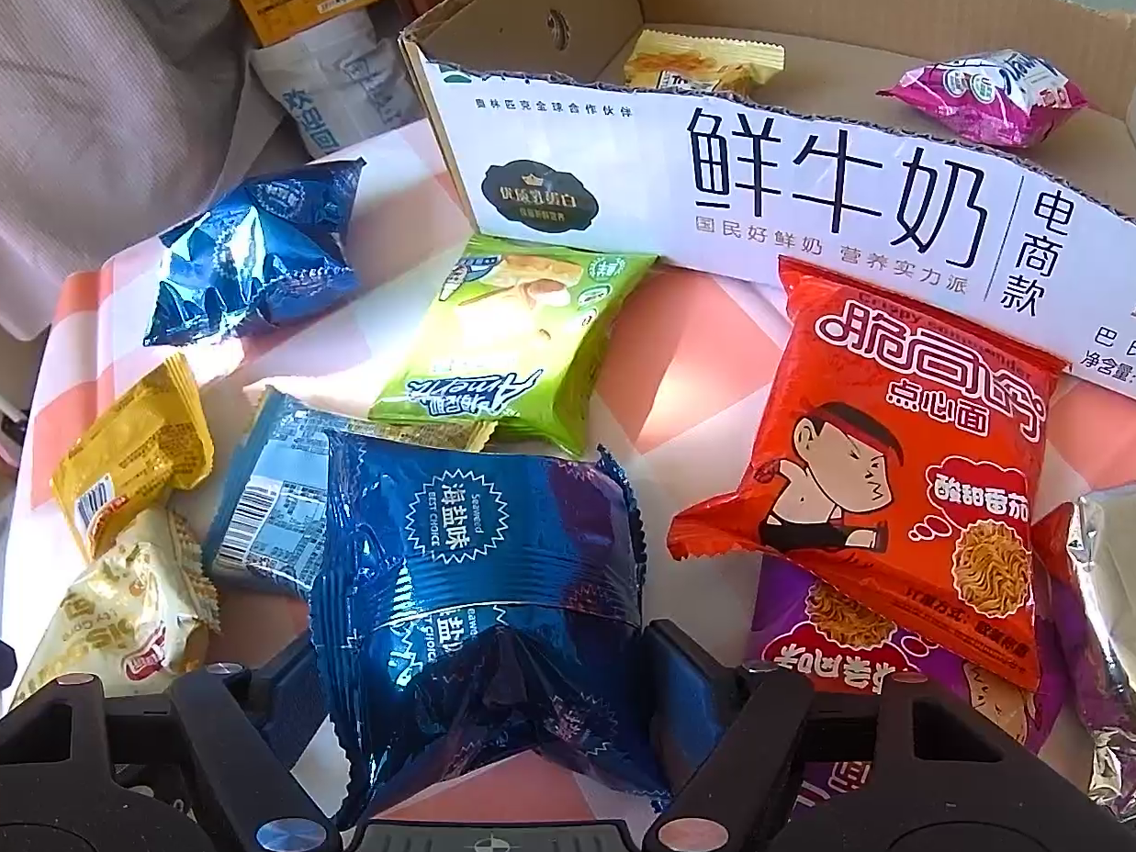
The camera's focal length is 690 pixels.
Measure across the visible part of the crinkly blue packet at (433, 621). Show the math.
Physical size ≈ 5.8 cm
Edge pixels: (311, 630), (639, 606)
Size in the image = √((639 − 311)² + (630 − 606)²) = 329 px
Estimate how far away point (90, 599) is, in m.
0.17
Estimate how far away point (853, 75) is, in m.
0.24
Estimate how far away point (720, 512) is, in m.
0.14
